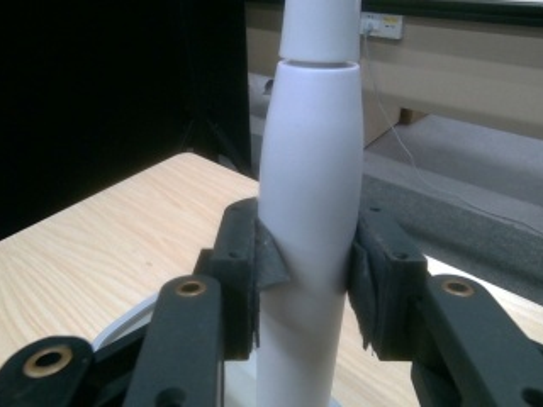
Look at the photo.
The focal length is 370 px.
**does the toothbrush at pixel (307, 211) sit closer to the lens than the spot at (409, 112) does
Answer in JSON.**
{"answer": true}

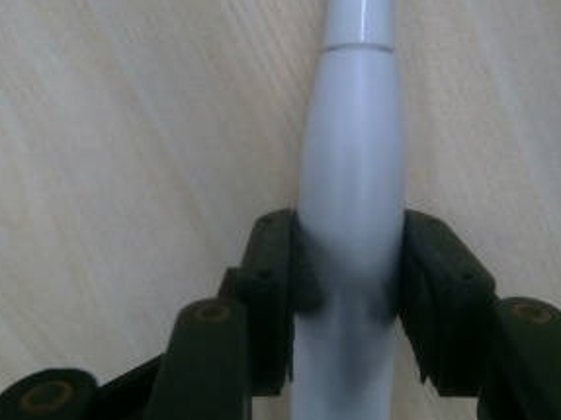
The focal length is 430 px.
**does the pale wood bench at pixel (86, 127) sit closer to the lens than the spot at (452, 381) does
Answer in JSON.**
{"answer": false}

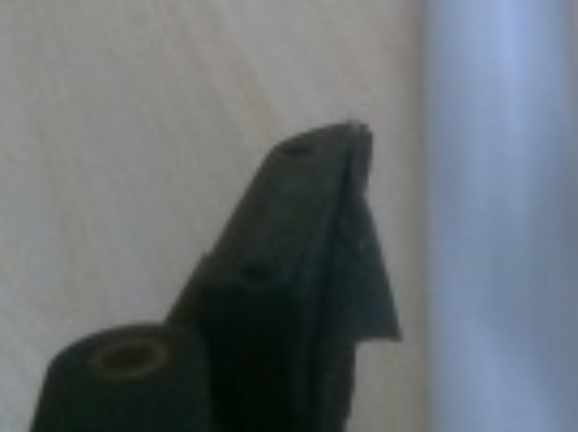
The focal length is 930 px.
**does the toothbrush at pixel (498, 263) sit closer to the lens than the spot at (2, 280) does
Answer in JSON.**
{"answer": true}

